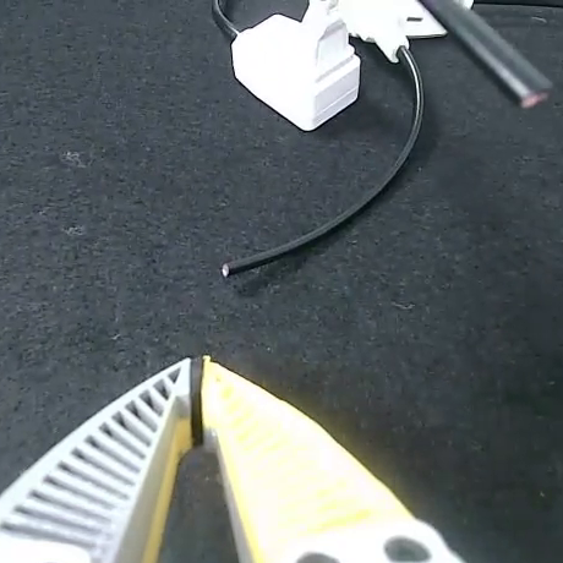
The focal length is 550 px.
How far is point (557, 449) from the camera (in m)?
0.143
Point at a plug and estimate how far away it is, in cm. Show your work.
Position in the image: (296, 66)
Endpoints: (248, 90), (353, 48)
Size in the image = √((353 - 248)² + (90 - 48)²) = 113 px
Real size ≈ 4.5 cm
Depth = focal length × real size / size in the image = 550 × 4.5 / 113 = 21.9 cm
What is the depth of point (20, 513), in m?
0.085
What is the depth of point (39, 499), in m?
0.087
